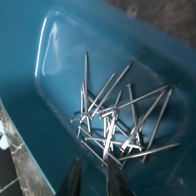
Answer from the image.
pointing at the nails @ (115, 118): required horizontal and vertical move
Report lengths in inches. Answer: right: 1.0 and up: 0.4
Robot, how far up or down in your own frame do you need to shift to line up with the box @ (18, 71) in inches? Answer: up: 1.8
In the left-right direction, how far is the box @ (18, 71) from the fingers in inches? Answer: left: 5.0
